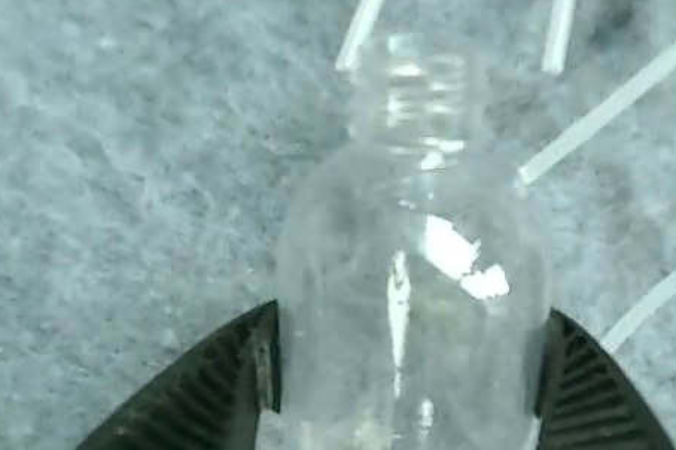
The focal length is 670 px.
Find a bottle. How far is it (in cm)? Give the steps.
Position in the image: (416, 303)
Opposite edges: (279, 295), (547, 295)
Size in pixels = 547 - 279 = 268 px
True size ~ 4.9 cm
Distance = focal length * true size / size in pixels = 670 * 4.9 / 268 = 12.3 cm
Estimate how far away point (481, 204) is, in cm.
11.5
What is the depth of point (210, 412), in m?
0.097
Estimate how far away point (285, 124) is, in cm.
12.1
